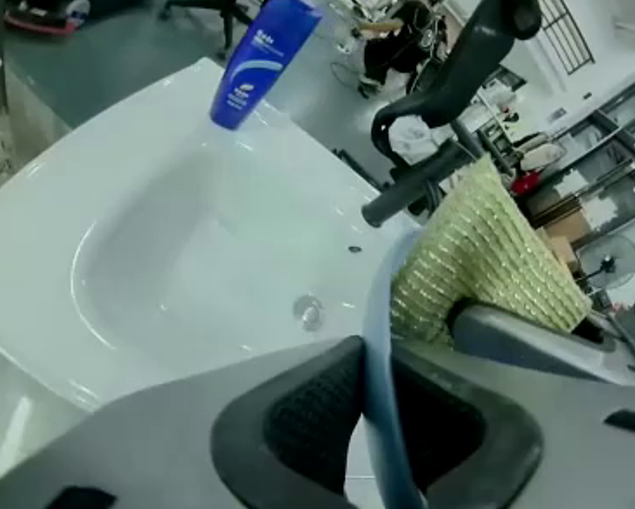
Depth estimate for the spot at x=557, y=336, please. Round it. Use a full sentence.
Measured from the camera, the spot at x=557, y=336 is 9 cm away.

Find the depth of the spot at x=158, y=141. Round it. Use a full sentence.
The depth of the spot at x=158, y=141 is 25 cm.

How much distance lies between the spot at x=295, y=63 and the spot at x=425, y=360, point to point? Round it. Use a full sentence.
The distance from the spot at x=295, y=63 to the spot at x=425, y=360 is 195 cm.

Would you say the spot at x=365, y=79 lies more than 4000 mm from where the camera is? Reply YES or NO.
NO

